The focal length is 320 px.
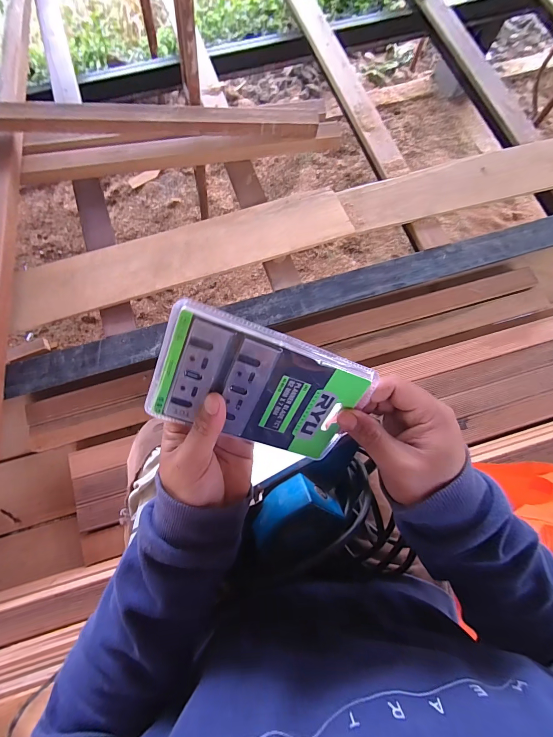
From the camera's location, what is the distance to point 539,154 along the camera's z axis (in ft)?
3.989

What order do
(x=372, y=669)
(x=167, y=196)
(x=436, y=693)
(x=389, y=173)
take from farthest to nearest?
(x=167, y=196), (x=389, y=173), (x=372, y=669), (x=436, y=693)

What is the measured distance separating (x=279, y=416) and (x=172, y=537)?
0.422 ft

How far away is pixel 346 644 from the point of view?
0.870 ft

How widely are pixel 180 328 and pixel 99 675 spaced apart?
28.8 centimetres

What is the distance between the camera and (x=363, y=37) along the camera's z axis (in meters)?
1.532

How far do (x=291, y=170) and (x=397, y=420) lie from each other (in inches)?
99.90

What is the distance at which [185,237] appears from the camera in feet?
3.217

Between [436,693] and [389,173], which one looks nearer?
[436,693]

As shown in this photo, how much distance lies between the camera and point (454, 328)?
1.049m

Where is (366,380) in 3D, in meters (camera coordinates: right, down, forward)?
(0.066, 0.009, 0.249)

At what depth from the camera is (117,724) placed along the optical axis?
233 mm

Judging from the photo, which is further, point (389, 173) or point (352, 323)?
point (389, 173)

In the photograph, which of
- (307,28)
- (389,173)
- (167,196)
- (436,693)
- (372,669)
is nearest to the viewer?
(436,693)

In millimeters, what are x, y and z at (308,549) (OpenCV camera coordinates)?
(27, 162, 284)

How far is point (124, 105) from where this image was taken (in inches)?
41.02

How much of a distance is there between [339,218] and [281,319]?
37.2 cm

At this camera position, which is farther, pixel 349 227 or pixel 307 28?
pixel 307 28

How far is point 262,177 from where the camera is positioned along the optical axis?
229.6cm

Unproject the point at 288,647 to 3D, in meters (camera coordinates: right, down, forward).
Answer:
(0.009, 0.234, 0.262)

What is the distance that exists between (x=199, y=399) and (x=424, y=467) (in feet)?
0.563

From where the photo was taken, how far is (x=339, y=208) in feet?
3.438

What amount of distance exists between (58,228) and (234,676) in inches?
99.35
